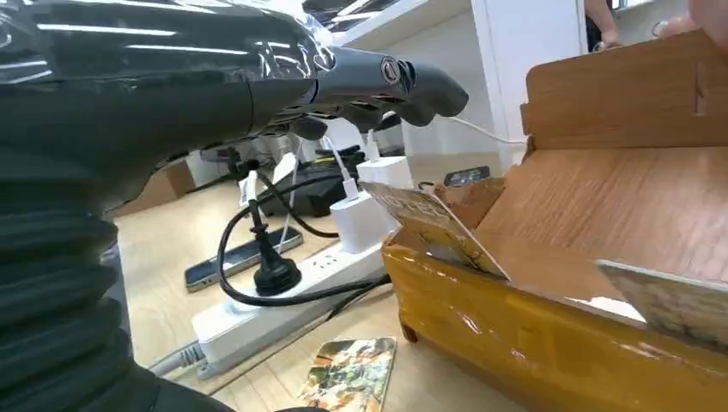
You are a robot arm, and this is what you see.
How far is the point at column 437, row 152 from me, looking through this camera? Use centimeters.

approx. 74.8 cm

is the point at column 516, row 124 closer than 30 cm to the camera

no

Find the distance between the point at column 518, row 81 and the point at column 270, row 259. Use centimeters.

approx. 34.7 cm

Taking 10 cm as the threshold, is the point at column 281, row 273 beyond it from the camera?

yes

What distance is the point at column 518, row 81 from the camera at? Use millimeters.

approx. 434 mm

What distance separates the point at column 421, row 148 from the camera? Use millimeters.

approx. 780 mm

